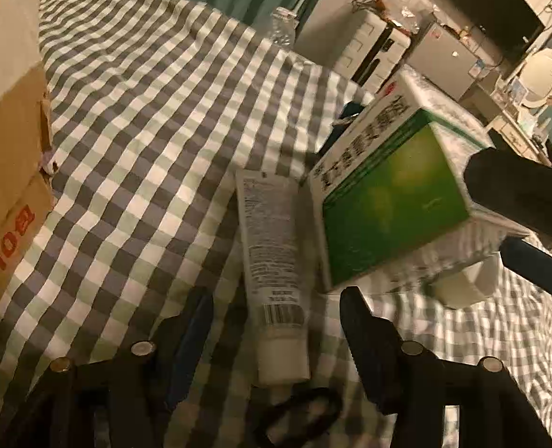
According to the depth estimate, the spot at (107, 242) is 12 centimeters from the camera.
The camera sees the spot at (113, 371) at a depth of 6 centimeters.
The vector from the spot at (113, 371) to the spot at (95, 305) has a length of 5 centimeters.
